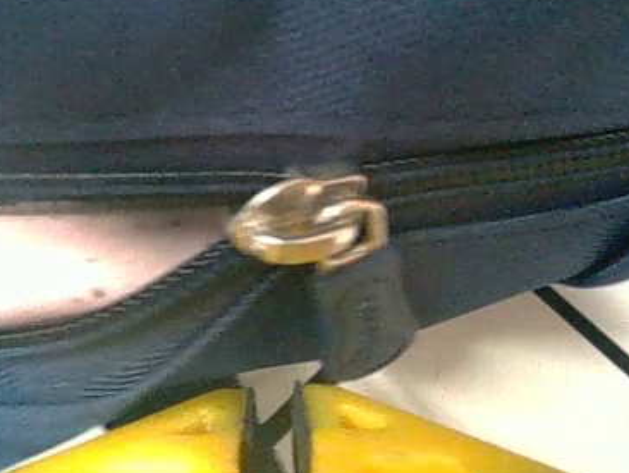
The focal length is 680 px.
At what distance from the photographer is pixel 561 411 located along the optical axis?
0.434 ft

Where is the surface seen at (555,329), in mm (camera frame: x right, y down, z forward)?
(47, 18, 140)

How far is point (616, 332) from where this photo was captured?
14.2cm

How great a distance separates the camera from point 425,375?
0.427 ft

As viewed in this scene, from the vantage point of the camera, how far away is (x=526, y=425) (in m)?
0.130

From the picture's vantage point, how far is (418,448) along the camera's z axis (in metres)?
0.074

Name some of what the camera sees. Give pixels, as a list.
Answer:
- brass zipper slider [308, 222]

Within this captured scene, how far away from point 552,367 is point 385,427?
0.068 metres

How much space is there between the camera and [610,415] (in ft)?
0.440

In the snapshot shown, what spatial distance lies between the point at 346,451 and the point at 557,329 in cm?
8.1

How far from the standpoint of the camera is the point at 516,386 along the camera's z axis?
0.436 feet

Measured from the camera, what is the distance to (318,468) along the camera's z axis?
72 mm

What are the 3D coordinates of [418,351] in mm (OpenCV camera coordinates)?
(19, 21, 132)

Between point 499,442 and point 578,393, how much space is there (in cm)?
2.0
